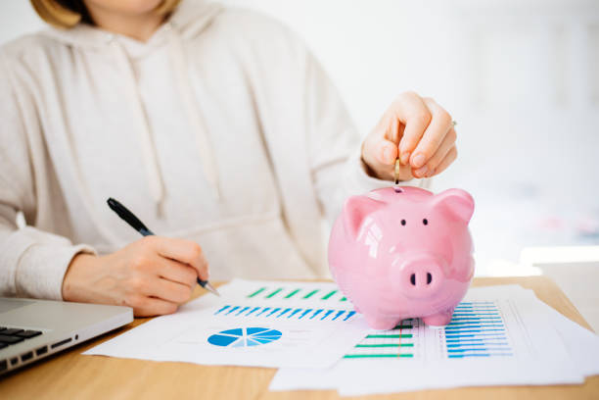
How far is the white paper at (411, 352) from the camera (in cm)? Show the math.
Edge pixels: (269, 387), (582, 372)
Physical size ≈ 27.9 cm
Apparent size = √((582 - 269)² + (387 - 372)²) = 313 px
Focal length ≈ 470 px
Distance = focal length × physical size / apparent size = 470 × 27.9 / 313 = 41.9 cm
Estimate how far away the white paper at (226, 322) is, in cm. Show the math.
Edge pixels: (84, 351), (338, 360)
Physical size ≈ 28.9 cm
Apparent size = √((338 - 84)² + (360 - 351)²) = 254 px
Distance = focal length × physical size / apparent size = 470 × 28.9 / 254 = 53.5 cm
